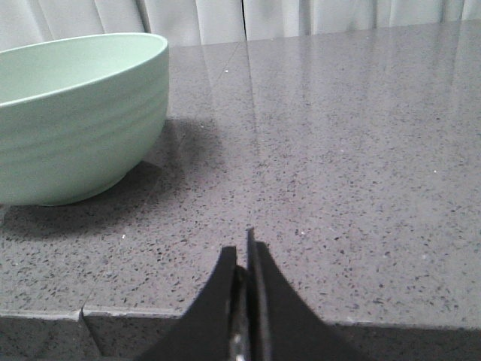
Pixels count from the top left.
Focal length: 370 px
Operator: find the forward offset of the bowl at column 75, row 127 from the fingertips along the approach axis
Robot: About 4.3 inches.
Operator: Would the gripper have to move left or right to meet the bowl?
Robot: Left.
Operator: In the image seen by the wrist camera, must the arm shift upward or downward to aim at the bowl?
Robot: Up.
